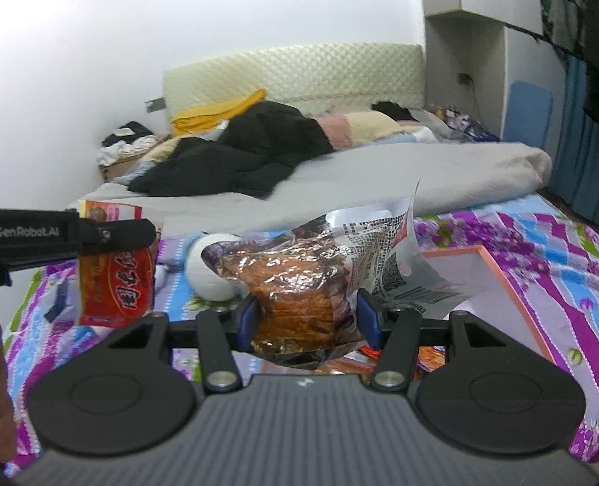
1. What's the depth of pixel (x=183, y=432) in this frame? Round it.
Around 4 cm.
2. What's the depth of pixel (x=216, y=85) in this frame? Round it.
Around 161 cm.
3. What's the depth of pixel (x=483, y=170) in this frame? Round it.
Around 73 cm.
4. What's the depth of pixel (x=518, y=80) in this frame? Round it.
Around 119 cm.
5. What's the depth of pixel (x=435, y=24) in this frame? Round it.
Around 138 cm.
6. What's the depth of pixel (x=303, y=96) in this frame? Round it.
Around 168 cm.
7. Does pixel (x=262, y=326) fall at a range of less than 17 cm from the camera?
yes
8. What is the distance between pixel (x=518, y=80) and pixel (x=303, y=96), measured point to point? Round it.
Best guess: 147 cm.
